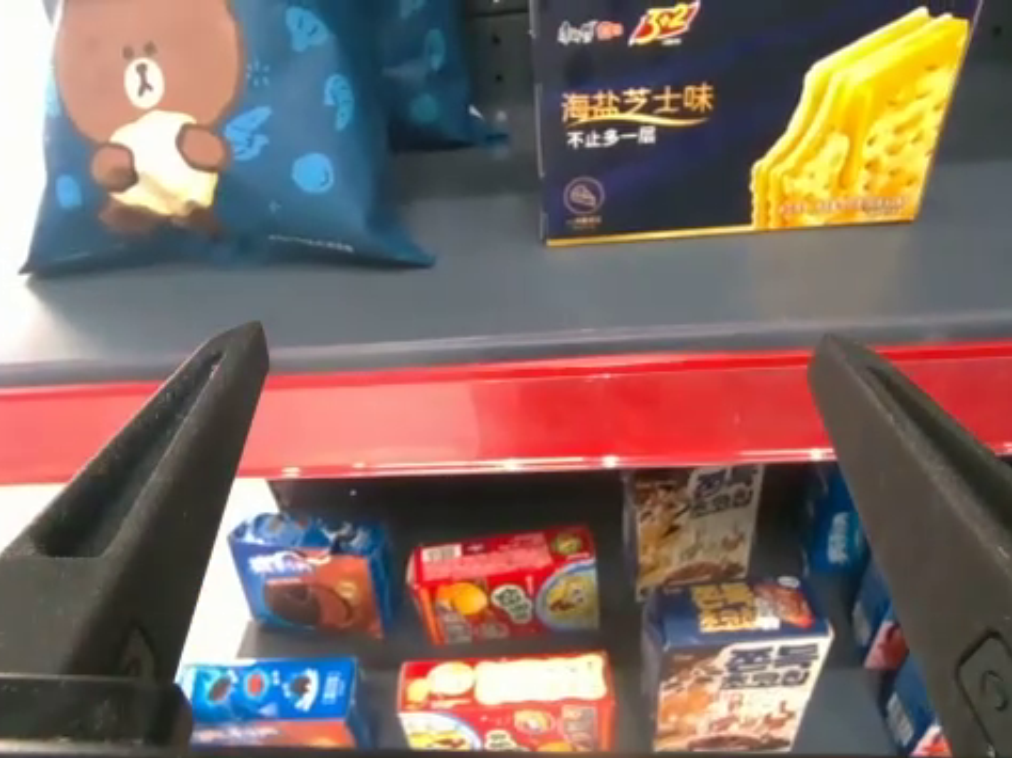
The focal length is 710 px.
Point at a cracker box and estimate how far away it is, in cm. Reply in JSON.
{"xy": [752, 118], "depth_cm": 28.3}
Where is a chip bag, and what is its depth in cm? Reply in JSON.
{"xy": [206, 129], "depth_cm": 28.0}
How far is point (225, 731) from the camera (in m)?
0.486
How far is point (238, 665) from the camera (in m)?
0.510
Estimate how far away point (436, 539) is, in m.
0.609
